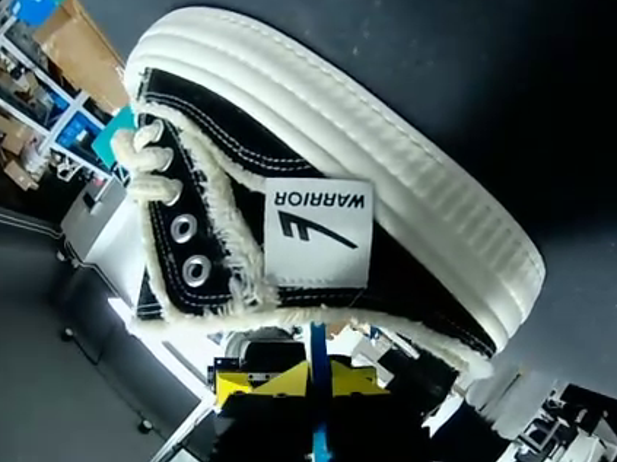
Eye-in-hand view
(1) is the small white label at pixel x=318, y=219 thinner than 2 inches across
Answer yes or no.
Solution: yes
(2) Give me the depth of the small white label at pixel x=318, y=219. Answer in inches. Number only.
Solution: 3.8
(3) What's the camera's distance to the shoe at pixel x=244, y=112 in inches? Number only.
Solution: 4.0
